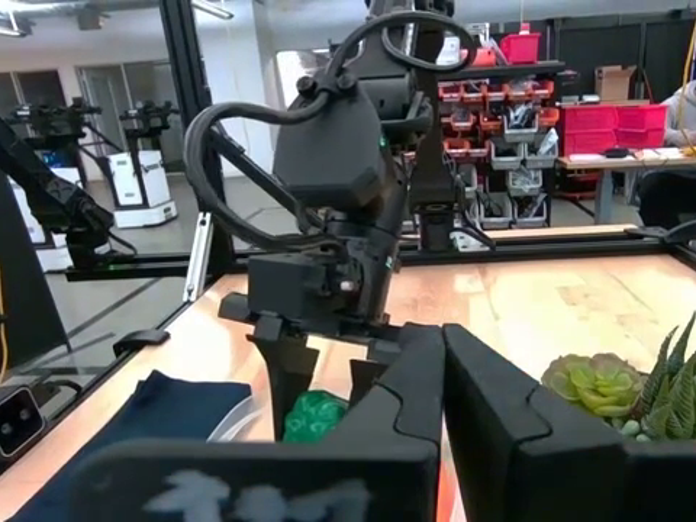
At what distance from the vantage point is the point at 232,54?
4.411m

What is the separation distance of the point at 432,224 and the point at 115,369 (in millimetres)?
469

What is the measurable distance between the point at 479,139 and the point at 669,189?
3.389 ft

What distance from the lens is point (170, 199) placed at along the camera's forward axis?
3.790 m

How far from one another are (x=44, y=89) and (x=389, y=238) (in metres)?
5.043

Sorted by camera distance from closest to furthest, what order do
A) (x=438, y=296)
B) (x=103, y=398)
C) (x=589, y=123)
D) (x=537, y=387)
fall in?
(x=537, y=387) < (x=103, y=398) < (x=438, y=296) < (x=589, y=123)

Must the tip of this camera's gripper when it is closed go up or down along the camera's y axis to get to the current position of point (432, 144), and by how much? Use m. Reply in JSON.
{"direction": "up", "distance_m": 0.185}

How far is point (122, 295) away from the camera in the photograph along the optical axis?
111.27 inches

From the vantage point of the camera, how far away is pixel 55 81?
4.313 meters

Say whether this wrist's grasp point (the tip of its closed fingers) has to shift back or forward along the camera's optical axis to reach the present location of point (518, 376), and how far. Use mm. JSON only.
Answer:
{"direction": "back", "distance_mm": 35}

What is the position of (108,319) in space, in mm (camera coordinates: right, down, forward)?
(-1221, 301, 2511)

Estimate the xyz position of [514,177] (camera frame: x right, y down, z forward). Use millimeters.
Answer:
(722, -362, 1962)

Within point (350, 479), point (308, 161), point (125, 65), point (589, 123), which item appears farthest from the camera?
point (125, 65)

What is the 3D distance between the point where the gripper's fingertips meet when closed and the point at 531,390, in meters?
0.040

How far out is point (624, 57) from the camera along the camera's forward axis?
3.342 metres

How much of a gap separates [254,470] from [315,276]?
23.3cm

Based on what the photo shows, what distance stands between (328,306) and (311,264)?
31 millimetres

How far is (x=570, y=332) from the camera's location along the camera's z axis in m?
0.490

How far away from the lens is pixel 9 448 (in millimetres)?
405

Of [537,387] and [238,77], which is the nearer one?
[537,387]

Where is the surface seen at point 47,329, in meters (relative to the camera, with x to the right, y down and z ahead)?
(-1.347, 0.310, 2.228)

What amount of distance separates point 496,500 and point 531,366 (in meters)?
0.418

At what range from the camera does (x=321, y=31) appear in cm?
436.2

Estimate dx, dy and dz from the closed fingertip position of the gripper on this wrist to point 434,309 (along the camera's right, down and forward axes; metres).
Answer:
(0.089, 0.043, 0.475)

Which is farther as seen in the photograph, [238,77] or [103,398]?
[238,77]

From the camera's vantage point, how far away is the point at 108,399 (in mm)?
477

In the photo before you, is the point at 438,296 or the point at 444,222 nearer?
the point at 438,296
